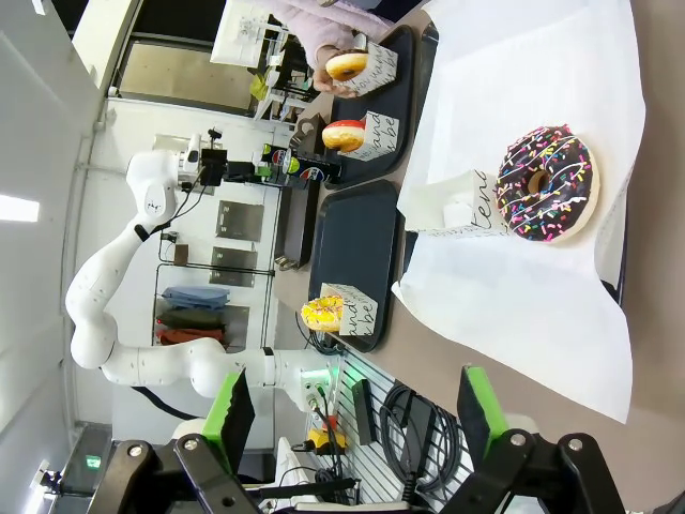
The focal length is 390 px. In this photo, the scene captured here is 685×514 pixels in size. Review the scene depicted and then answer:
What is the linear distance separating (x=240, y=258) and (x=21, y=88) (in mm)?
2291

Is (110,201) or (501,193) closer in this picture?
(501,193)

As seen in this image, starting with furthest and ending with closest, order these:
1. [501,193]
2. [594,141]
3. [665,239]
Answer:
[501,193]
[594,141]
[665,239]

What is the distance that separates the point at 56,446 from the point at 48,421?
0.987ft

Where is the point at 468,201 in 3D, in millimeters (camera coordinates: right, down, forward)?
(111, -57, 313)

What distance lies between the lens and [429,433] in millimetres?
602

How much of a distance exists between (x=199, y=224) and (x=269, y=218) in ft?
2.05

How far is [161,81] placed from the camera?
3.17 metres

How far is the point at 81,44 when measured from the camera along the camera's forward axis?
2581 millimetres

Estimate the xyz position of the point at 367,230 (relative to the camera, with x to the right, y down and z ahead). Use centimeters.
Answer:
(4.7, -5.8, 58.9)

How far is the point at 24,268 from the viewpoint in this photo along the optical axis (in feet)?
7.01

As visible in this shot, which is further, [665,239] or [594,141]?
[594,141]

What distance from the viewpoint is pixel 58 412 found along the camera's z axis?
107.41 inches

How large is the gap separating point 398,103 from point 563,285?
1.241 feet

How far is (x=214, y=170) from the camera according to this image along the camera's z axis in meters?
0.82

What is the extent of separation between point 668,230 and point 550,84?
0.17 meters

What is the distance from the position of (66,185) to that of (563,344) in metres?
3.44

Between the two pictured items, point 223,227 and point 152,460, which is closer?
point 152,460

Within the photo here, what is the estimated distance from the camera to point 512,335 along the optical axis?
31.4 cm

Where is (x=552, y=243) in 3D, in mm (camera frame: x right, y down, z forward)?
(176, -21, 286)

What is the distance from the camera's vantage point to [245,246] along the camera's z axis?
11.108 ft

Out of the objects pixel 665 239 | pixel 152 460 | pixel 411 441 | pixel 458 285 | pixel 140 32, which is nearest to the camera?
pixel 152 460

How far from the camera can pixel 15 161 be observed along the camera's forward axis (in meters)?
1.80
